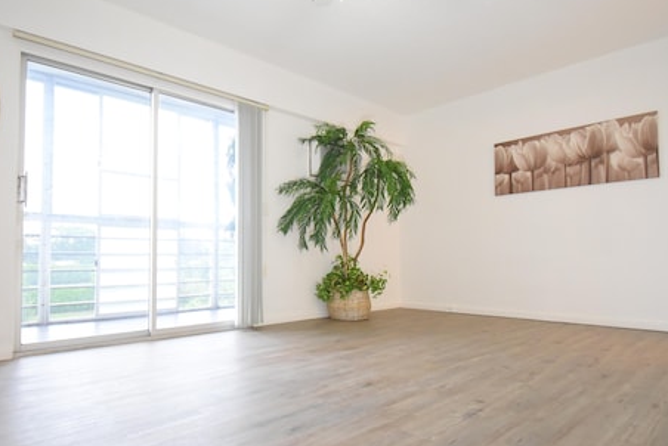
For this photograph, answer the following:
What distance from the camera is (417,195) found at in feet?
18.9

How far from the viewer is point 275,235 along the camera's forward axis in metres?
4.35

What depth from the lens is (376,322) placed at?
14.2ft

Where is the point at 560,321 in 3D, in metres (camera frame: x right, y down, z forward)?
(2.50, 1.11, 4.34)

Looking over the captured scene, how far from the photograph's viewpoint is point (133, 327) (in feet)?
12.3

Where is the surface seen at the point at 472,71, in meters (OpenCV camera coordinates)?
(1.57, -1.72, 4.62)

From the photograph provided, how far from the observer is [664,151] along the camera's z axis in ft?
12.9

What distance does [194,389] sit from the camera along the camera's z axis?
2.03 metres

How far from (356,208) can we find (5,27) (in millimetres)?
3407

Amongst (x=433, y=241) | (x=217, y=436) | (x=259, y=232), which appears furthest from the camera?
(x=433, y=241)

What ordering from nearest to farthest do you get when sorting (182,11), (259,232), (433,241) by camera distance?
(182,11) < (259,232) < (433,241)

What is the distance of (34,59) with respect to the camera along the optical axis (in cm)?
293

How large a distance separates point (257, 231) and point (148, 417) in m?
2.59

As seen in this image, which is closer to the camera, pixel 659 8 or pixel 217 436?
pixel 217 436

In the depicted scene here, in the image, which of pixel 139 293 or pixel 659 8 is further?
pixel 139 293

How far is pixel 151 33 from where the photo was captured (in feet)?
11.3

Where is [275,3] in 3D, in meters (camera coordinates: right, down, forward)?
(-0.50, -1.81, 3.31)

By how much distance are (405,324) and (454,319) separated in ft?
2.33

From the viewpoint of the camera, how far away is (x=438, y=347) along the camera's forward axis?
304 centimetres

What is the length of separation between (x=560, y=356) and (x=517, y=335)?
2.46ft

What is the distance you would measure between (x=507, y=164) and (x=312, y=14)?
2963 millimetres

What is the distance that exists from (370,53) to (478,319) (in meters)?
3.20
